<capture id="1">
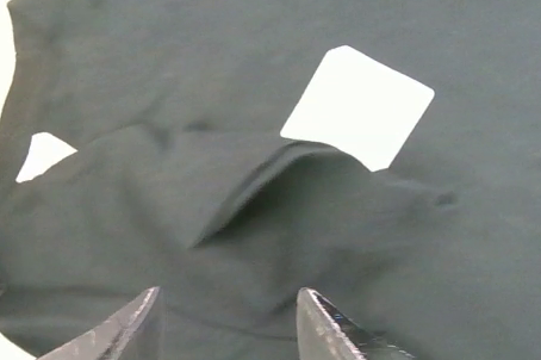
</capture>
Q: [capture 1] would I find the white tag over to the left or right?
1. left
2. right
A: 2
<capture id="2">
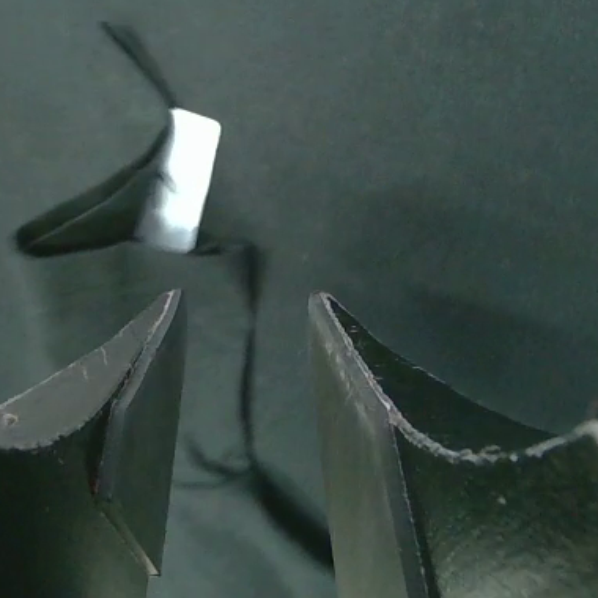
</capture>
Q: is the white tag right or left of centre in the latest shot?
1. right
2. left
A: 2
